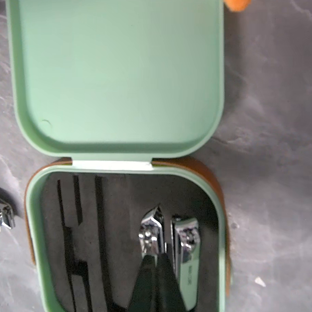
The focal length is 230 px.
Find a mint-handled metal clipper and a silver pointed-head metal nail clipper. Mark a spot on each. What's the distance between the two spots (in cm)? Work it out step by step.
Mint-handled metal clipper: pixel (188, 255), depth ≈ 11.9 cm
Silver pointed-head metal nail clipper: pixel (151, 234), depth ≈ 12.1 cm
Difference across the image ≈ 2.1 cm
Depth difference = 12.1 - 11.9 = 0.2 cm
Straight-line distance = sqrt(difference across the image^2 + depth difference^2) = sqrt(2.1^2 + 0.2^2) = 2.1 cm
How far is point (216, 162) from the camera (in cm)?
12.0
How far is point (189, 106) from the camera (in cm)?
11.2
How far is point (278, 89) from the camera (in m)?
0.107
